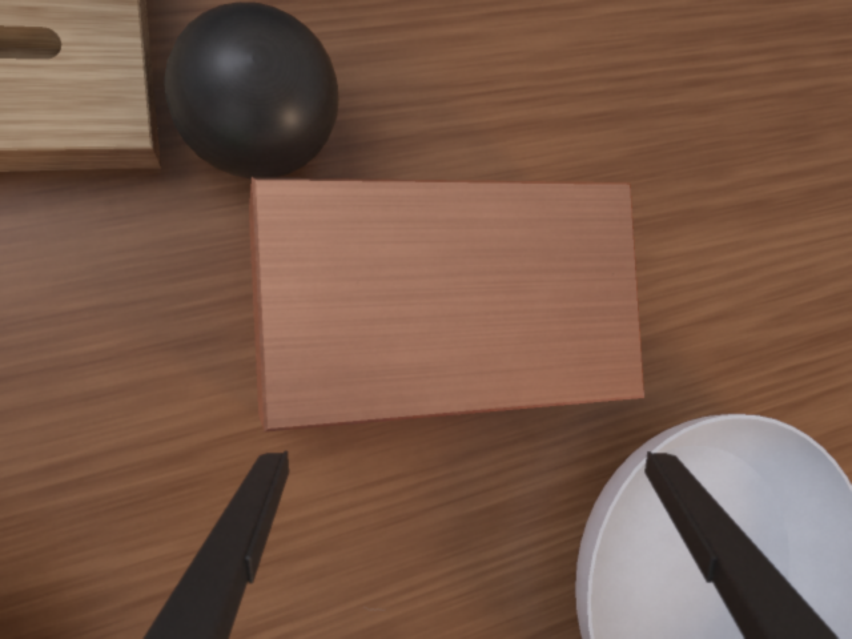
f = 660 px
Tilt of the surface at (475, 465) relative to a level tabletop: 0°
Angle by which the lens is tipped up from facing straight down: 16°
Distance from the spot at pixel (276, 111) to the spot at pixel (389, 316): 5.4 cm
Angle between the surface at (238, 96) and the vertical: 66°
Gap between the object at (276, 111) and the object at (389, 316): 0.5 cm
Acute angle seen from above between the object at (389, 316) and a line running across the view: 3°
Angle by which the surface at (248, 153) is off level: 62°
